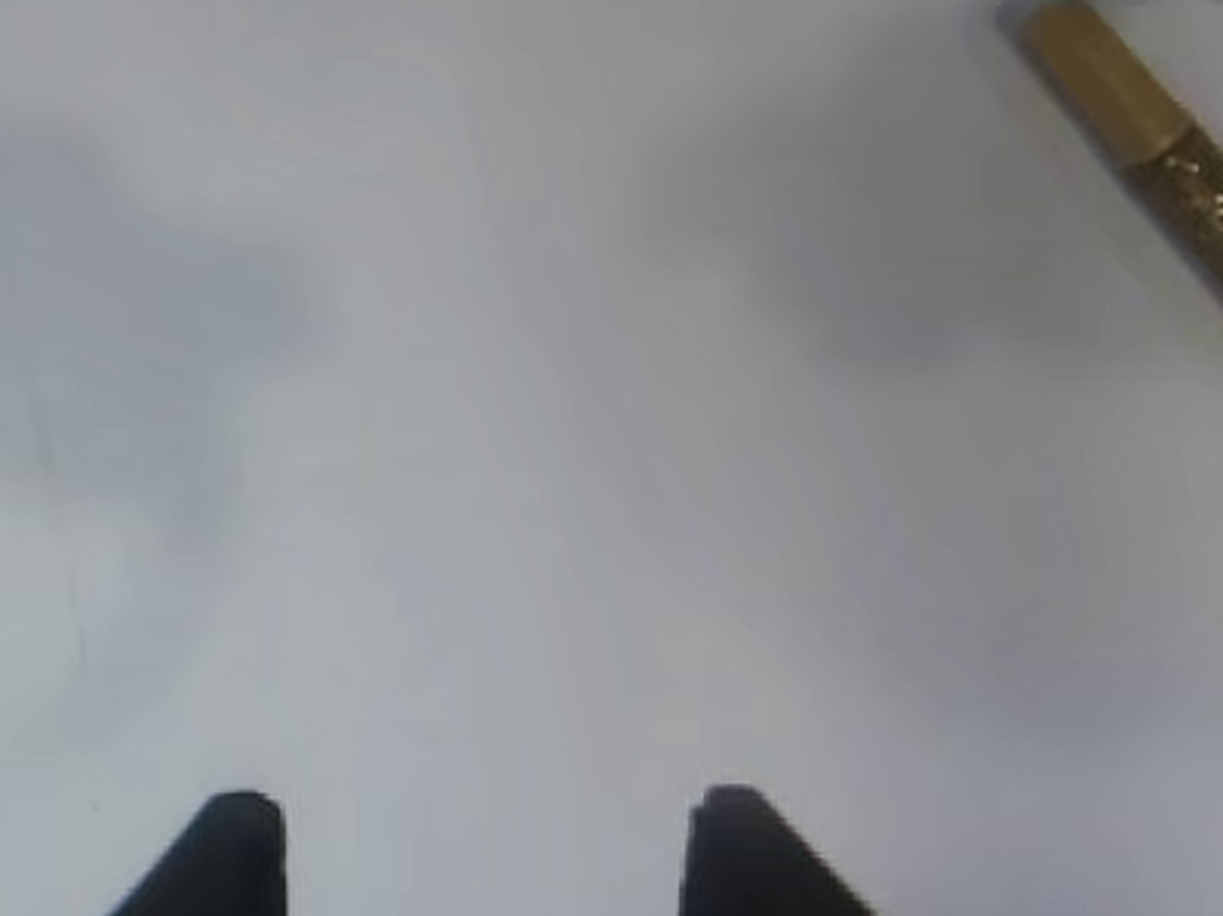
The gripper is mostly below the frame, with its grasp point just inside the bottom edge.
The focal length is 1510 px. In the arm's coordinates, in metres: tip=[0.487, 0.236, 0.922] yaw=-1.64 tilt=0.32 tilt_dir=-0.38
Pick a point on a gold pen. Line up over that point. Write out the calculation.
Gold pen: at (1147, 133)
Spot straight below the gripper: (390, 623)
Offset right in the image ~ 0.126 m
Offset up in the image ~ 0.084 m
Image right, in the arm's axes = (cos(yaw), sin(yaw)) = (cos(-1.64), sin(-1.64)) = (-0.069, -0.998)
Image up, in the arm's axes = (-sin(yaw), cos(yaw)) = (0.998, -0.069)
Move = offset right * image right + offset up * image up = 0.126 * (-0.069, -0.998) + 0.084 * (0.998, -0.069) = (0.075, -0.132) m
New position = tip + move = (0.487, 0.236) + (0.075, -0.132) = (0.562, 0.104) m
Distance to move = sqrt(0.075**2 + (-0.132)**2) = 0.152 m
Lined up to begin with (within 0.02 m)? 0.152 >= 0.02, so no
